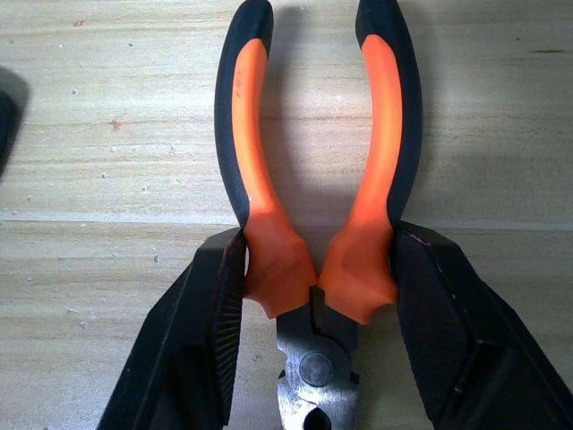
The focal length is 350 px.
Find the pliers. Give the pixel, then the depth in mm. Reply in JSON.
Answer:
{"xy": [276, 255], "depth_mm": 90}

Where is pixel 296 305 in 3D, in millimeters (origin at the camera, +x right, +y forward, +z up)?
(4, 89, -23)

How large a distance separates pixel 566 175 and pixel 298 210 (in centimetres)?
8.2

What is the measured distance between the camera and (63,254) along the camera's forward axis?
0.117 m

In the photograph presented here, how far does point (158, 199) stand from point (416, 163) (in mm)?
81

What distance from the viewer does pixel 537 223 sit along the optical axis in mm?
104

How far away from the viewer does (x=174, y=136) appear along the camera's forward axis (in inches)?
4.78

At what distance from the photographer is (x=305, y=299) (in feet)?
0.292

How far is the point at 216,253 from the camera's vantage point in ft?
0.252

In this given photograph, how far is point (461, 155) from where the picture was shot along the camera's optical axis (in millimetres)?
108

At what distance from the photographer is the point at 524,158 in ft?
0.352

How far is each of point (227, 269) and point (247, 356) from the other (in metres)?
0.041

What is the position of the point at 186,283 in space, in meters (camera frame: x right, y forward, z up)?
(-0.018, 0.069, -0.014)

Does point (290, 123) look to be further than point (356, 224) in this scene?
Yes

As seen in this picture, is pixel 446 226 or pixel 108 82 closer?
pixel 446 226

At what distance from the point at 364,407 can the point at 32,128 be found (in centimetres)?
14.6

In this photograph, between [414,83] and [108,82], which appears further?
[108,82]

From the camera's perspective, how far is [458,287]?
65 millimetres
